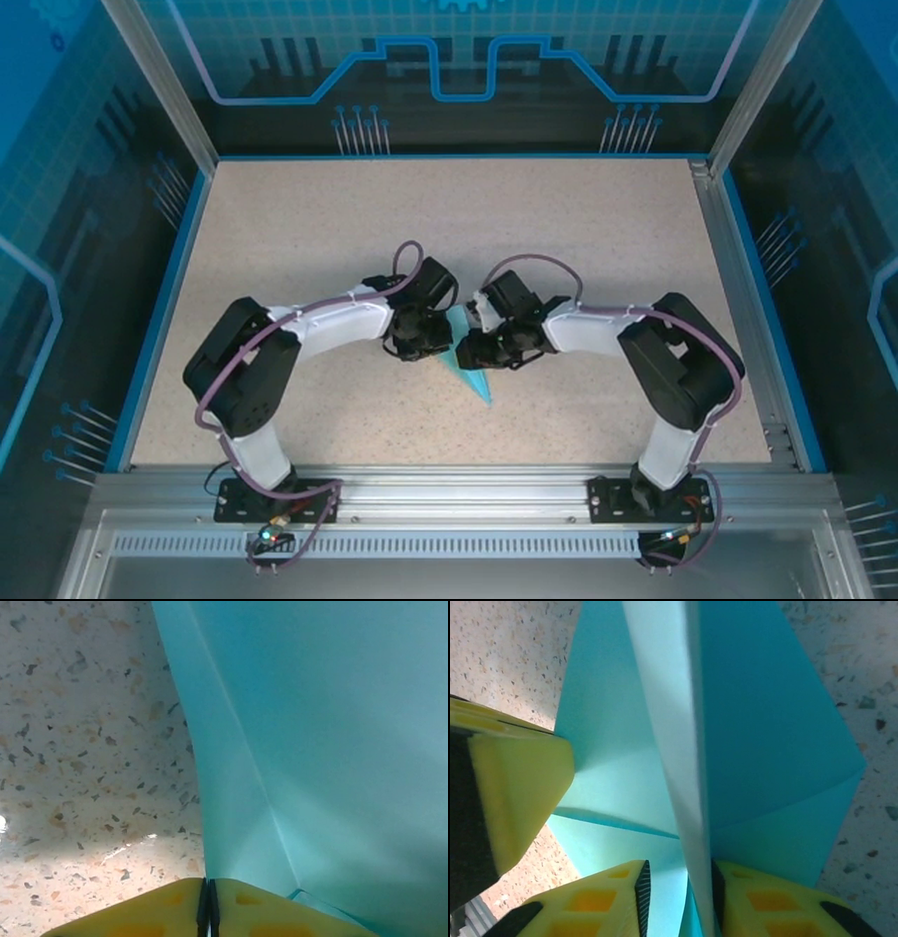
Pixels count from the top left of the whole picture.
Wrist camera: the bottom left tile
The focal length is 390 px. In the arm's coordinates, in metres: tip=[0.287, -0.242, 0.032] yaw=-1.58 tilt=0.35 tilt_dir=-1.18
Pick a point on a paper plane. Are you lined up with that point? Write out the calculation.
Paper plane: at (355, 713)
Going straight down, the gripper lands at: (185, 848)
Offset right in the image ≈ 0.050 m
Offset up in the image ≈ 0.036 m
Image right, in the arm's axes = (cos(yaw), sin(yaw)) = (cos(-1.58), sin(-1.58)) = (-0.009, -1.000)
Image up, in the arm's axes = (-sin(yaw), cos(yaw)) = (1.000, -0.009)
Move = offset right × image right + offset up × image up = 0.050 × (-0.009, -1.000) + 0.036 × (1.000, -0.009) = (0.036, -0.050) m
Target = tip + move = (0.287, -0.242) + (0.036, -0.050) = (0.323, -0.292) m
Distance to move = √(0.036² + (-0.050)²) = 0.062 m
Lined up (within 0.02 m)? 0.062 ≥ 0.02, so no
